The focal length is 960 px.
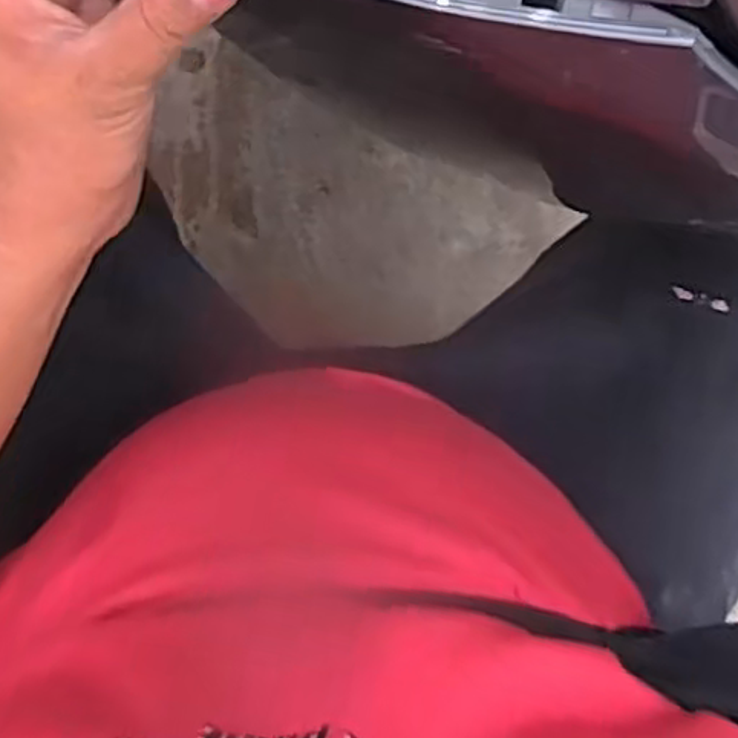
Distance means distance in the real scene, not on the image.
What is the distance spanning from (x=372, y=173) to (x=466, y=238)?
0.116 m

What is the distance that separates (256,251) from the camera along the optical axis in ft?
2.989

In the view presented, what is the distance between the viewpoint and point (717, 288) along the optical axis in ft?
1.968

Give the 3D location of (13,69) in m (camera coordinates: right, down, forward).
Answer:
(-0.122, -0.102, 0.308)

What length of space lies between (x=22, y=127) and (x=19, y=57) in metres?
0.024

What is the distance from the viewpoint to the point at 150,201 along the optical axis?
0.585m

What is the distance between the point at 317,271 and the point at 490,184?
192 mm

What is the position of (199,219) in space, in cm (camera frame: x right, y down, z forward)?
(-16.2, -14.4, 89.5)

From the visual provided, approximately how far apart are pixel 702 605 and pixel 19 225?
0.446 metres

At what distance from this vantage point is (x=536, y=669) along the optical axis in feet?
1.075

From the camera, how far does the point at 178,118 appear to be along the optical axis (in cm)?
87.4

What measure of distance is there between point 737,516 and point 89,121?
44.6 cm

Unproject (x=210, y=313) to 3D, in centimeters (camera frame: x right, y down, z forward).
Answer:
(-10.0, -3.7, 60.3)

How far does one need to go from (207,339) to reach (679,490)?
29.4 centimetres

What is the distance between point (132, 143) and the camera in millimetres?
327

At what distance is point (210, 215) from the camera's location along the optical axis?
89.4 cm

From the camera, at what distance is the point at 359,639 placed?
0.323 m

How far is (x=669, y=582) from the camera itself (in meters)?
0.586
